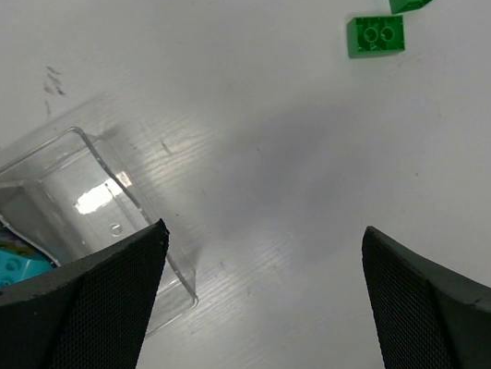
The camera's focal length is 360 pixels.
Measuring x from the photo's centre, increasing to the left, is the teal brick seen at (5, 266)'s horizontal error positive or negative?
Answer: positive
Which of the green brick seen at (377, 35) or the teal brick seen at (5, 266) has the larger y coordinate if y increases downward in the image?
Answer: the teal brick
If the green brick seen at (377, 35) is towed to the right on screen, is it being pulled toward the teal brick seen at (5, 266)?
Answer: no
